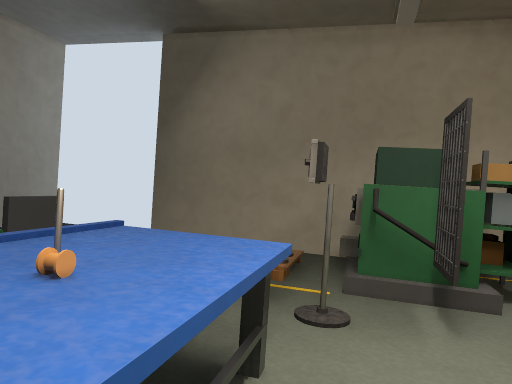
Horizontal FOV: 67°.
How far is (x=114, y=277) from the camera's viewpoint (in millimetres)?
1495

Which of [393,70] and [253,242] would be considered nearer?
[253,242]

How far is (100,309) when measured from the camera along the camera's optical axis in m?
1.13

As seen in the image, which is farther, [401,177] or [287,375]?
[401,177]

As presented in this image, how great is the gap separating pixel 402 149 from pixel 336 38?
130.15 inches

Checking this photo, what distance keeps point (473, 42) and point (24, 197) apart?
714.1cm

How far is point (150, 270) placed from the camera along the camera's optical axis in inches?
64.85

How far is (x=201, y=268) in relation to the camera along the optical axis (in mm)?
1750

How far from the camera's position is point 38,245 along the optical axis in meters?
2.03

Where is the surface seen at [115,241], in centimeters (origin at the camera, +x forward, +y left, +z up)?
(230.8, 84.1, -29.6)

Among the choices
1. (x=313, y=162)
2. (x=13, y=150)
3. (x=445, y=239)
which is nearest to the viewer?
(x=313, y=162)

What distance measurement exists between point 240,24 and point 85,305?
23.814ft

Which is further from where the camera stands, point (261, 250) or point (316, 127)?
point (316, 127)

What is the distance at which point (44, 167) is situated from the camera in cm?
900.7

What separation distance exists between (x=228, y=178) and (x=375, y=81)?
3349 millimetres

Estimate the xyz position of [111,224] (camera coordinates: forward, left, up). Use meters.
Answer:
(2.914, 1.092, -0.246)

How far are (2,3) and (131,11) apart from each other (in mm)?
2441

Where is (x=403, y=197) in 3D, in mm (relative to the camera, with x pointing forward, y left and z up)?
(4648, -1778, -66)

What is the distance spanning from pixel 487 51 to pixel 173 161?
6.17m

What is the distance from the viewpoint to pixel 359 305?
166.65 inches

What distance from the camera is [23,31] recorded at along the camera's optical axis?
821.5 centimetres

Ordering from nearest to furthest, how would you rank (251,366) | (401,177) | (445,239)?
(251,366) → (445,239) → (401,177)

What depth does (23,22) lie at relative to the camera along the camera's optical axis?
811.5cm
